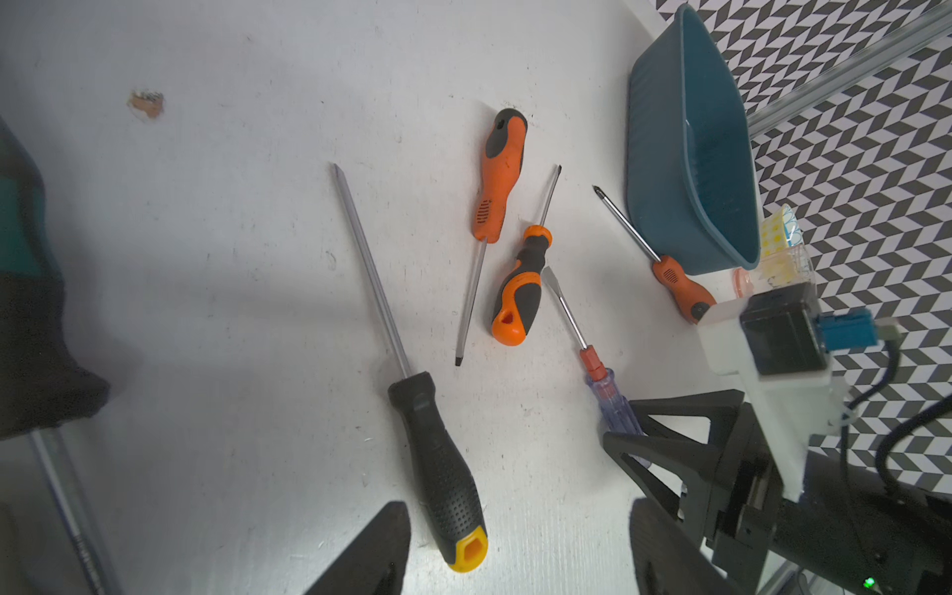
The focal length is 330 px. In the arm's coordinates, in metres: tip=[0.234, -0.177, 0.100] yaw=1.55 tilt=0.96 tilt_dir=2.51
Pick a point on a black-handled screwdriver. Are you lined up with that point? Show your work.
Black-handled screwdriver: pixel (438, 463)
Going straight down, the gripper lands at: (389, 465)
Offset right in the picture ≈ 0.015 m
Offset up in the picture ≈ 0.001 m
Picture right, in the arm's axes = (cos(yaw), sin(yaw)) = (cos(1.55), sin(1.55)) = (0.021, 1.000)
Picture up, in the arm's axes = (-sin(yaw), cos(yaw)) = (-1.000, 0.021)
Move = offset right × picture right + offset up × picture up = 0.015 × (0.021, 1.000) + 0.001 × (-1.000, 0.021) = (-0.001, 0.015) m
Target = tip + move = (0.234, -0.177) + (-0.001, 0.015) = (0.233, -0.162) m
Distance to move = √((-0.001)² + 0.015²) = 0.015 m
Lined up (within 0.02 m)? 0.015 < 0.02, so yes
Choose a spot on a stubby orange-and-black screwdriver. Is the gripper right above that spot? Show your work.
Stubby orange-and-black screwdriver: pixel (520, 288)
Going straight down, the gripper lands at: (389, 465)
Offset right in the picture ≈ 0.061 m
Offset up in the picture ≈ 0.087 m
Picture right, in the arm's axes = (cos(yaw), sin(yaw)) = (cos(1.55), sin(1.55)) = (0.021, 1.000)
Picture up, in the arm's axes = (-sin(yaw), cos(yaw)) = (-1.000, 0.021)
Move = offset right × picture right + offset up × picture up = 0.061 × (0.021, 1.000) + 0.087 × (-1.000, 0.021) = (-0.086, 0.063) m
Target = tip + move = (0.234, -0.177) + (-0.086, 0.063) = (0.148, -0.114) m
Distance to move = √((-0.086)² + 0.063²) = 0.107 m
Lined up (within 0.02 m)? 0.107 ≥ 0.02, so no
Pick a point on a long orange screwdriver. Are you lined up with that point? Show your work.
Long orange screwdriver: pixel (497, 180)
Going straight down, the gripper lands at: (389, 465)
Offset right in the picture ≈ 0.046 m
Offset up in the picture ≈ 0.150 m
Picture right, in the arm's axes = (cos(yaw), sin(yaw)) = (cos(1.55), sin(1.55)) = (0.021, 1.000)
Picture up, in the arm's axes = (-sin(yaw), cos(yaw)) = (-1.000, 0.021)
Move = offset right × picture right + offset up × picture up = 0.046 × (0.021, 1.000) + 0.150 × (-1.000, 0.021) = (-0.149, 0.049) m
Target = tip + move = (0.234, -0.177) + (-0.149, 0.049) = (0.085, -0.128) m
Distance to move = √((-0.149)² + 0.049²) = 0.157 m
Lined up (within 0.02 m)? 0.157 ≥ 0.02, so no
